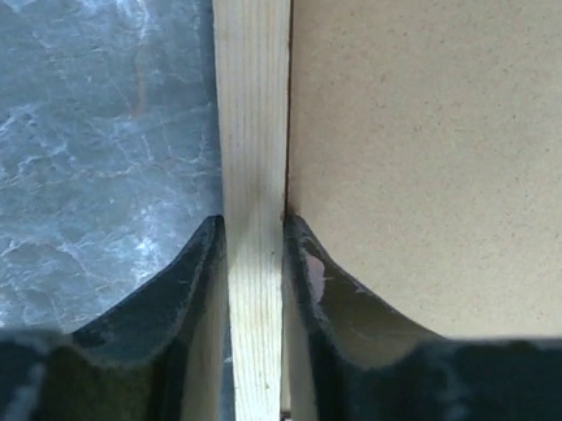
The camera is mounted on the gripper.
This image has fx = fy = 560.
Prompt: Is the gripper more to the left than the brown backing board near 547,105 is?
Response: Yes

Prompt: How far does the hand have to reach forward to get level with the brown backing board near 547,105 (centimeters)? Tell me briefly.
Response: About 1.9 cm.

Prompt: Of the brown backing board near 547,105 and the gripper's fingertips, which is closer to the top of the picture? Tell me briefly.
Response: The brown backing board near 547,105 is nearer the top of the picture than the gripper's fingertips.

